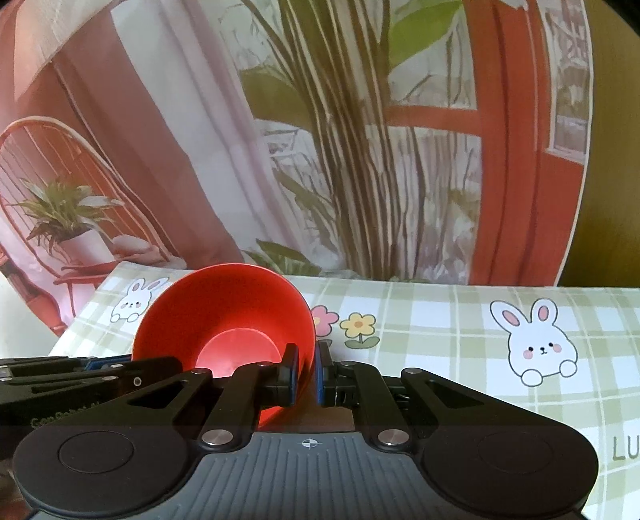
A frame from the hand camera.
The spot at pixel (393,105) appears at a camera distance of 199 millimeters.
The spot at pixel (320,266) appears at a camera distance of 370 millimeters.
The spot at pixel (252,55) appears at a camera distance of 189 millimeters.
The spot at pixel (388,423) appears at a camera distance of 62 millimeters.
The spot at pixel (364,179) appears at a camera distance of 262 millimeters.
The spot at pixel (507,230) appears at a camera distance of 236 millimeters.
